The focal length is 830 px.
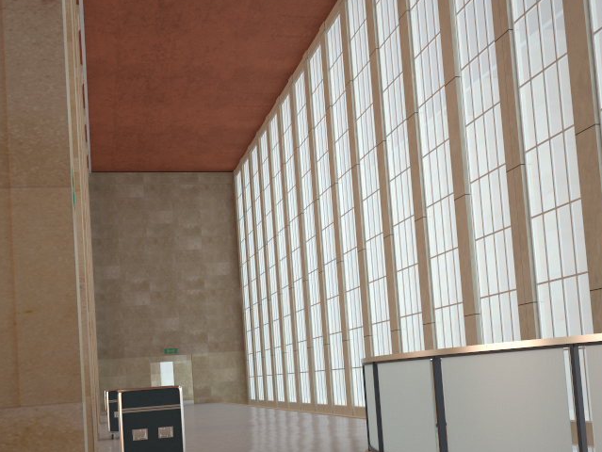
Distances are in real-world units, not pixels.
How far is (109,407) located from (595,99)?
1660 cm

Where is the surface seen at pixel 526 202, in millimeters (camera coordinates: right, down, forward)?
(5662, -584, 20879)

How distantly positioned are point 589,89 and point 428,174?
956 centimetres

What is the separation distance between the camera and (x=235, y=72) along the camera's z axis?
1746 inches

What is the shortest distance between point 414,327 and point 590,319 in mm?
10902

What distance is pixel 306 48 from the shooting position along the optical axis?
41.7 metres

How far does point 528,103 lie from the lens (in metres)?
20.9

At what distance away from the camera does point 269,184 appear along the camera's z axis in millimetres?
51966

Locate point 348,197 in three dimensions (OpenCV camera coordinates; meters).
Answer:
(2.03, -1.22, 36.11)

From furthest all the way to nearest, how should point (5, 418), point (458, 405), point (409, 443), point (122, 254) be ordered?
point (122, 254) > point (409, 443) > point (458, 405) > point (5, 418)

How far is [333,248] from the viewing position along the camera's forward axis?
38.3 meters

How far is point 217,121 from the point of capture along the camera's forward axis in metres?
52.1

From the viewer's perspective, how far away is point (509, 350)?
9.80 meters

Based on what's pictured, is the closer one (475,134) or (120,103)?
(475,134)

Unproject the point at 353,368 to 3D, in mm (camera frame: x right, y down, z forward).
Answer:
(2286, 6189, 35772)

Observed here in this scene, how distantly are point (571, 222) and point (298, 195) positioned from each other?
1031 inches

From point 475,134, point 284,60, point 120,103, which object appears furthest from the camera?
point 120,103

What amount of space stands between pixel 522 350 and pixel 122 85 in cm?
3848

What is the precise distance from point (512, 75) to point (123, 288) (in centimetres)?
4449

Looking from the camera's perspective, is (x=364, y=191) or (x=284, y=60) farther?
(x=284, y=60)

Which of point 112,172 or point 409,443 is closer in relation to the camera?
point 409,443

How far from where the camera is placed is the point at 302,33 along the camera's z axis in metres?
39.9

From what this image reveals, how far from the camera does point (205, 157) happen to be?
60.2 m
